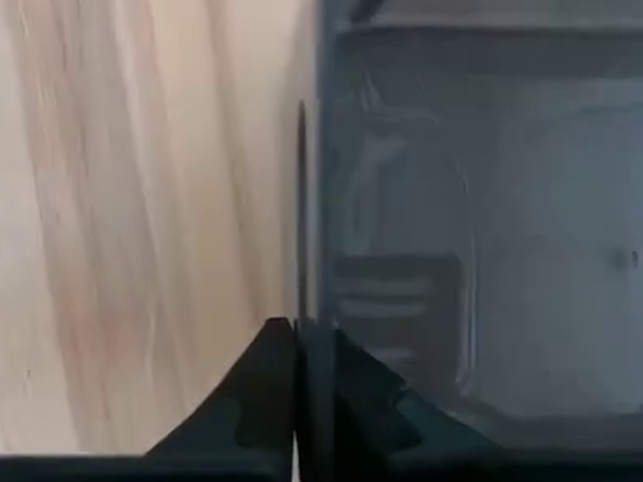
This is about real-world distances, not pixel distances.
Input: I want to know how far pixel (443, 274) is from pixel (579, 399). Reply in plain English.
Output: Roughly 5.2 centimeters.
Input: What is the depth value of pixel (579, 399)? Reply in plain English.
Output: About 15.8 centimeters.
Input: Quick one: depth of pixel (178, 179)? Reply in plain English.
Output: The depth is 13.5 centimeters.
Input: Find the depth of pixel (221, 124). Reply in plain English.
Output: Roughly 13.6 centimeters.
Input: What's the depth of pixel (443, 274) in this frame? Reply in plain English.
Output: Maybe 14.9 centimeters.
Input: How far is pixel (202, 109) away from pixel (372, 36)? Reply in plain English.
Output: About 4.7 centimeters apart.
